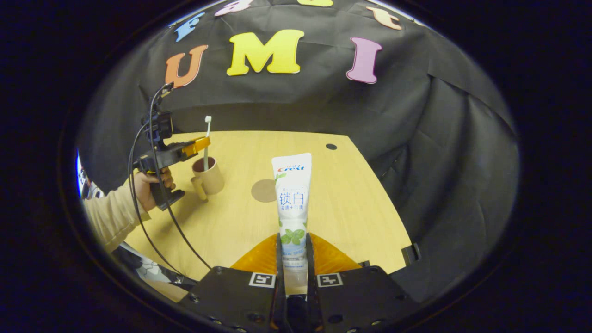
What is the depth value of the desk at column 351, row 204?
42.4 centimetres.
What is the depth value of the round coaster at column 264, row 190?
43.4 centimetres.
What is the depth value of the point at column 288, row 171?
13.6 centimetres.
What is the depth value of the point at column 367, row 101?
61.8 centimetres.
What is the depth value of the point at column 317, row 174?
51.9 centimetres.
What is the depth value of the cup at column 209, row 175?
36.7 centimetres.
